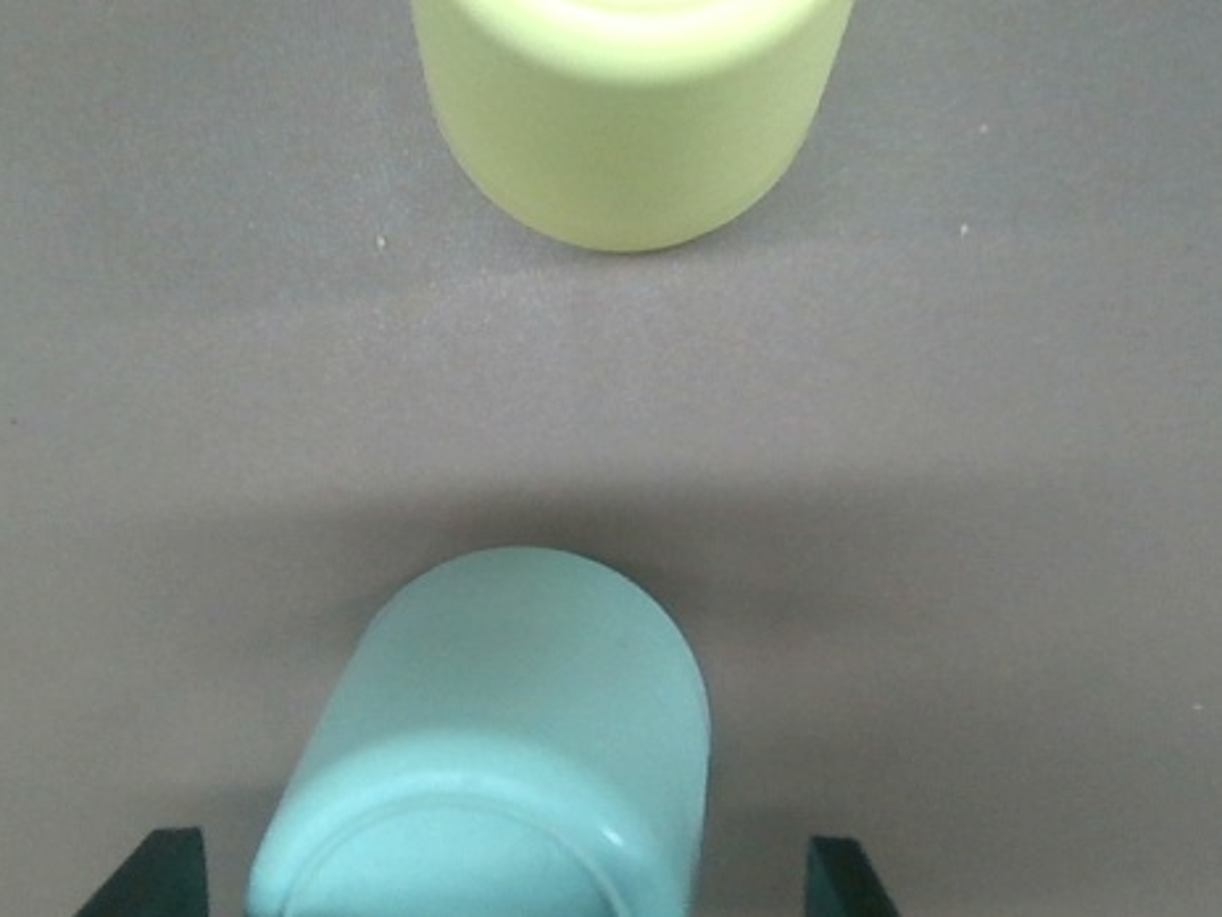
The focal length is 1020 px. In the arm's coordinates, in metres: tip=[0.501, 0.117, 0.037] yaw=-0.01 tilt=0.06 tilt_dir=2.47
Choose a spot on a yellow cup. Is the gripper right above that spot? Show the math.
Yellow cup: pixel (633, 14)
Spot straight below the gripper: (516, 862)
Gap right in the image: about 0.019 m
Gap up in the image: about 0.115 m
Image right, in the arm's axes = (cos(yaw), sin(yaw)) = (cos(-0.01), sin(-0.01)) = (1.000, -0.010)
Image up, in the arm's axes = (-sin(yaw), cos(yaw)) = (0.010, 1.000)
Move = gap right * image right + gap up * image up = 0.019 * (1.000, -0.010) + 0.115 * (0.010, 1.000) = (0.020, 0.115) m
Target = tip + move = (0.501, 0.117) + (0.020, 0.115) = (0.521, 0.232) m
Distance to move = sqrt(0.020^2 + 0.115^2) = 0.117 m
Lined up (within 0.02 m)? 0.117 >= 0.02, so no
